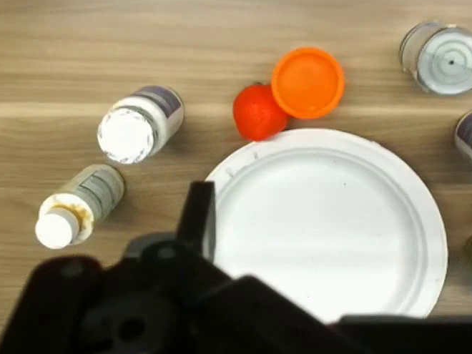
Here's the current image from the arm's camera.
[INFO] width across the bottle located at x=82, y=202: 1.5 inches
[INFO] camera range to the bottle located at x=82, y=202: 14.9 inches
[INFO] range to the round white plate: 17.5 inches
